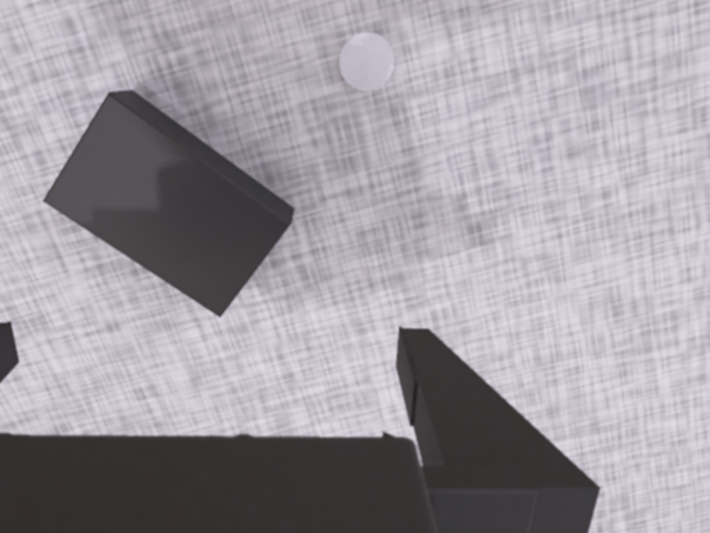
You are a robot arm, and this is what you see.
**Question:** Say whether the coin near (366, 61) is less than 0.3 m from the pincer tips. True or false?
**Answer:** true

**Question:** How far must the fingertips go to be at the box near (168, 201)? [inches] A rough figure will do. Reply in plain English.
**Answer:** The separation between the fingertips and the box near (168, 201) measures 3 in.

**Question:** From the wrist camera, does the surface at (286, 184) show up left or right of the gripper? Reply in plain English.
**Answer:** Measured against the claw, the surface at (286, 184) lies right.

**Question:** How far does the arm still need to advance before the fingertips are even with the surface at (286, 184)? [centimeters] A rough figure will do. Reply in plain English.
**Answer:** The surface at (286, 184) lies ahead of the gripper tips, along the gripper axis, by 9 cm.

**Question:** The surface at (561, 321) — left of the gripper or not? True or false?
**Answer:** false

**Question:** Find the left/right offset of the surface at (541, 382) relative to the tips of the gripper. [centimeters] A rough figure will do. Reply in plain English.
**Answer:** The off-center distance of the surface at (541, 382) from the gripper centerline is 13 cm right.

